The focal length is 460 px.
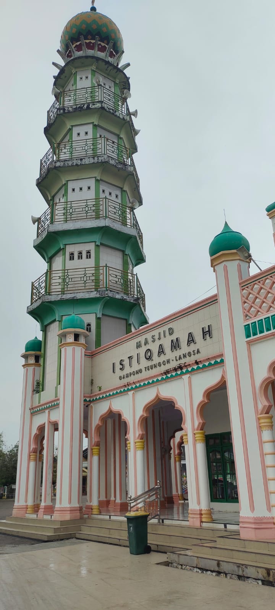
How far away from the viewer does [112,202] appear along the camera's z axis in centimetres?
2088

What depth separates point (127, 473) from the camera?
29328mm

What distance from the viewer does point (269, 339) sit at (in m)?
8.99

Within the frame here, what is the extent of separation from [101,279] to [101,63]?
11443 mm

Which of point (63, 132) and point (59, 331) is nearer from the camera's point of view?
point (59, 331)

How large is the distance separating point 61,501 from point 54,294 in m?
7.97

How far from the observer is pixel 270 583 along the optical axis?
6.80m

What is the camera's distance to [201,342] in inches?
464

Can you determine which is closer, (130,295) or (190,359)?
(190,359)

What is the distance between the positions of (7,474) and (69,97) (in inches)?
1605

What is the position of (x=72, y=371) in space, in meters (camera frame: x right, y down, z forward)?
(-2.32, 2.38, 16.47)

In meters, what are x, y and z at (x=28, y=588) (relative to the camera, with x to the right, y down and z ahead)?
(-1.70, 4.43, 7.16)

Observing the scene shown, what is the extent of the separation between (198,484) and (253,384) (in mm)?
3465

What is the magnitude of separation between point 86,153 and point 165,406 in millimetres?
11916

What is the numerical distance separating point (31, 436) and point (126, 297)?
7.16 metres

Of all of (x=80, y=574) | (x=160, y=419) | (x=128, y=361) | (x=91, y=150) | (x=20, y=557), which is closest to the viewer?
(x=80, y=574)

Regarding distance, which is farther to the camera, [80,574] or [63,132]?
[63,132]

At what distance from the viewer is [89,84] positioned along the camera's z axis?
884 inches

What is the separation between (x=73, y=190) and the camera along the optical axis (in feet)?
68.4

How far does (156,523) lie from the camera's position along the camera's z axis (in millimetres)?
11797

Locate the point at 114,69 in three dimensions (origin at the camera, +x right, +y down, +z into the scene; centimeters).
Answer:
(-118, -1181, 2300)

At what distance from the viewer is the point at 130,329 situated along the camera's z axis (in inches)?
780

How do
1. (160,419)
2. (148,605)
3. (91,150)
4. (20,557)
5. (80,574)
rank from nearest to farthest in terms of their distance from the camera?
(148,605) < (80,574) < (20,557) < (160,419) < (91,150)
